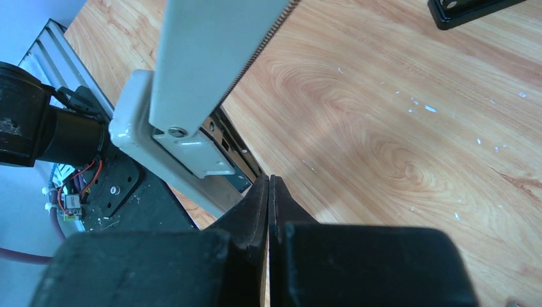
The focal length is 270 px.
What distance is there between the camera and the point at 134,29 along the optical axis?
0.38 meters

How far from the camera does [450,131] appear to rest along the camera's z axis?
19.5cm

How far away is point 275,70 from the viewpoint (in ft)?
0.88

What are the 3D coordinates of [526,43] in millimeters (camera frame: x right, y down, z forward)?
(178, -74, 188)

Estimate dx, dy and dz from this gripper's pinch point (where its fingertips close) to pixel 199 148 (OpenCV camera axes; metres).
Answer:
(-0.021, -0.020, -0.041)

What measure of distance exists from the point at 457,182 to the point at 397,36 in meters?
0.12

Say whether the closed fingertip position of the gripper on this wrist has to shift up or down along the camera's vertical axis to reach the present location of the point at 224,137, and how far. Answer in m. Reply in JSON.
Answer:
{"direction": "up", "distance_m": 0.024}

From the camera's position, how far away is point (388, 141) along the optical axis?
0.21 meters

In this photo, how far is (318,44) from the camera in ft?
0.84

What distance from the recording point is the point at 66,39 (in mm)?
454

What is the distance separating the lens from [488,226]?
175 mm

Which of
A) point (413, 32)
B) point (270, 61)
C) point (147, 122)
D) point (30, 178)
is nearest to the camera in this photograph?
point (147, 122)

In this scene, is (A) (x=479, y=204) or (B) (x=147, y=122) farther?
(A) (x=479, y=204)

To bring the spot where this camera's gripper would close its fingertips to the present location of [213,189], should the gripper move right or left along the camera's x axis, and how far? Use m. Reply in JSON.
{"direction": "left", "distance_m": 0.022}

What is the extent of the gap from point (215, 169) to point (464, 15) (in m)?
0.21

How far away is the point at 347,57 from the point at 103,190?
307 mm

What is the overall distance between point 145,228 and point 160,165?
0.717ft

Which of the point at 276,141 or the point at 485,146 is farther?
the point at 276,141

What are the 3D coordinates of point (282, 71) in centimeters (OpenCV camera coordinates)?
(1.4, -7.7, 26.5)

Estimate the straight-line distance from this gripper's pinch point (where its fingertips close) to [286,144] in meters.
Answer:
0.10

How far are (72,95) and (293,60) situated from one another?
0.30m

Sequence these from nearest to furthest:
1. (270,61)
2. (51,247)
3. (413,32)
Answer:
(413,32)
(270,61)
(51,247)

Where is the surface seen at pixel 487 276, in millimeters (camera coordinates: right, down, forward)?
(138, 78, 170)

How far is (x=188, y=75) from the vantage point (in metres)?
0.07

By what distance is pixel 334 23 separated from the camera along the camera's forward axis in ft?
0.83

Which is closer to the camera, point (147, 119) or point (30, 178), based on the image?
point (147, 119)

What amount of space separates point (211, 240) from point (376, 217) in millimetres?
196
